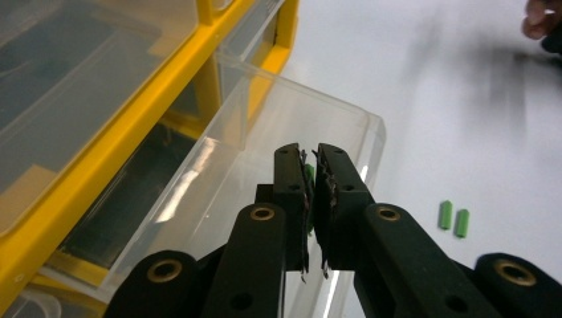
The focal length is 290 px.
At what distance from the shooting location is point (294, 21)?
10.21 inches

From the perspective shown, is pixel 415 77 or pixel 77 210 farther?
pixel 415 77

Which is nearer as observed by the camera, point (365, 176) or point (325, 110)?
point (365, 176)

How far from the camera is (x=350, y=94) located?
0.292 m

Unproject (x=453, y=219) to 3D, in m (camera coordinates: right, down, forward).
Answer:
(0.142, 0.049, 0.235)

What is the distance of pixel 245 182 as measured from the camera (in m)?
0.229

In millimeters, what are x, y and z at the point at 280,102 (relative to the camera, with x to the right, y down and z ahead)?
(0, -30, 155)

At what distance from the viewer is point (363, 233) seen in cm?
7.2

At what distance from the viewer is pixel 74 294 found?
94 mm

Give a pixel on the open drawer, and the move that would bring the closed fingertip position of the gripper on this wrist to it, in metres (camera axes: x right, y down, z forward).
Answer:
(345, 126), offset (0.024, -0.025, 0.038)

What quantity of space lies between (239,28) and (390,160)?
6.76 inches

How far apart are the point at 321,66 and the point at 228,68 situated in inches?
6.98

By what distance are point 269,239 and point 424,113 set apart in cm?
27.9

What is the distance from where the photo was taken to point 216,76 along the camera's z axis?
0.527 feet

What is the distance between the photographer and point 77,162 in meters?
0.094

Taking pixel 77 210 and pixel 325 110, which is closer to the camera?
pixel 77 210

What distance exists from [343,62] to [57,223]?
0.294 meters

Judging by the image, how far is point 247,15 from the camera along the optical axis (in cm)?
16.7
